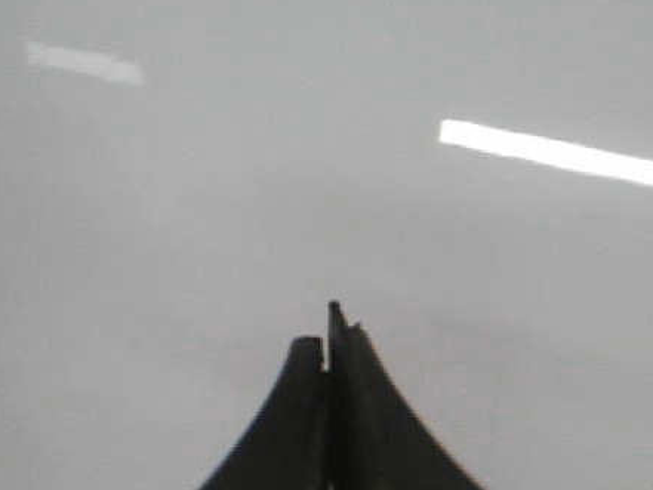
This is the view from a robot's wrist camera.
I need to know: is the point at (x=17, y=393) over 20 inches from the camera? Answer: No
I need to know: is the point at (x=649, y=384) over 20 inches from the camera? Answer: No
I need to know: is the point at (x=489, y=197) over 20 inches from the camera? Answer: No
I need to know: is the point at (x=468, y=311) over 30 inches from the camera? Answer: No
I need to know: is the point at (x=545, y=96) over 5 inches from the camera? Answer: Yes
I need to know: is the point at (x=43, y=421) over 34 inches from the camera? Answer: No
